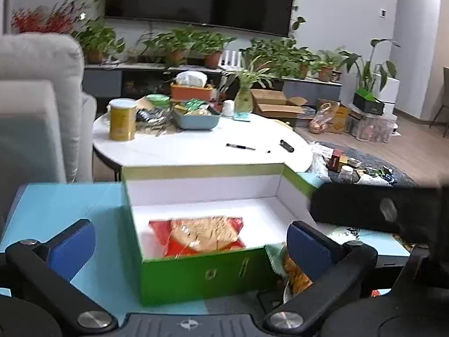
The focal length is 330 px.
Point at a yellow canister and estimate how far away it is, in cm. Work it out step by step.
Position in the image: (122, 110)
Edges: (122, 98), (122, 141)
Size in pixels = 141 - 98 = 43 px
Real size ≈ 13.2 cm
Distance = focal length · real size / size in pixels = 330 · 13.2 / 43 = 101.3 cm
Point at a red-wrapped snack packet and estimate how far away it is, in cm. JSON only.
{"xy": [180, 244], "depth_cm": 33.5}
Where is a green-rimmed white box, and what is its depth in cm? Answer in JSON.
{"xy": [270, 197], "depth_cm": 55.9}
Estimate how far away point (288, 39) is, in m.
2.73
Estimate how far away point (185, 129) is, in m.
1.14
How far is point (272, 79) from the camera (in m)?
2.67
